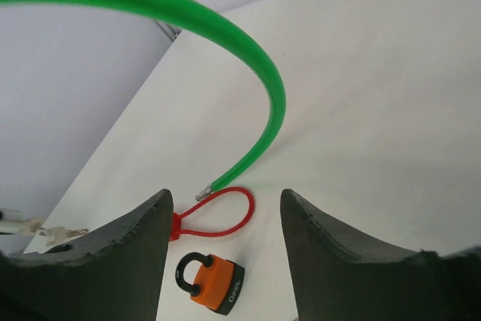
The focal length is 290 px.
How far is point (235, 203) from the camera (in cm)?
33.1
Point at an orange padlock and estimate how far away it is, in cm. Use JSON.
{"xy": [215, 288], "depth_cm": 24.6}
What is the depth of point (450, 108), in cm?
24.1
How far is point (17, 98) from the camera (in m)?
0.646
